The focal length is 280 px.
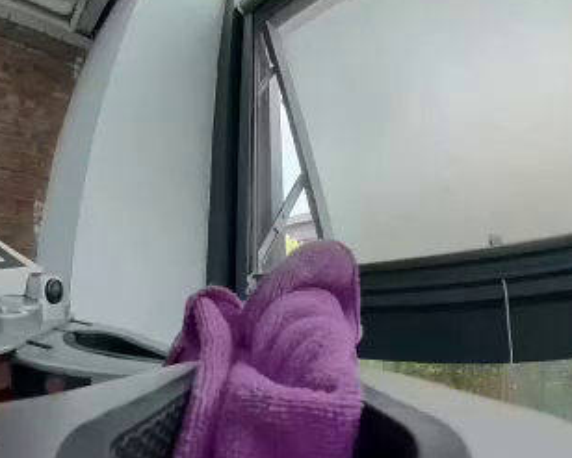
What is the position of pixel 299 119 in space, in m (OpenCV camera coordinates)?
(0.037, -0.279, 0.682)

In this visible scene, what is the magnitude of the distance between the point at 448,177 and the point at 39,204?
1578 millimetres

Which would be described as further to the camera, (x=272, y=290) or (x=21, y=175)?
(x=21, y=175)

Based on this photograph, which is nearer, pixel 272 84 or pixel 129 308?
pixel 129 308

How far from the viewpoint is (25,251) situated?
98.5 centimetres

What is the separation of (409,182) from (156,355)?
21.17 inches

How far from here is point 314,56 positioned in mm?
645

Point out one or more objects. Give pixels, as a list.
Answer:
- cloth [275, 427]

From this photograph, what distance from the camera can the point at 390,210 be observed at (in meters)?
0.574

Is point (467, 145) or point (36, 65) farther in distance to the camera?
point (36, 65)

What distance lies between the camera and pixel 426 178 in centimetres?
52.3

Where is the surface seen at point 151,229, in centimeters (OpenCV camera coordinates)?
(-22.6, 0.1, 44.1)

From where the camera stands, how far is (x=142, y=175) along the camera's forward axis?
1.432 ft

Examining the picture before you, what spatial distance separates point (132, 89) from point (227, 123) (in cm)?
20.2

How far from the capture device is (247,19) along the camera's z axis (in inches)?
24.68

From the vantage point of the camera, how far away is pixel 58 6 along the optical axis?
3.011 ft

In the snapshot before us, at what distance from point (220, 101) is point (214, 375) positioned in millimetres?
611

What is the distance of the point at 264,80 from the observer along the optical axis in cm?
65.1
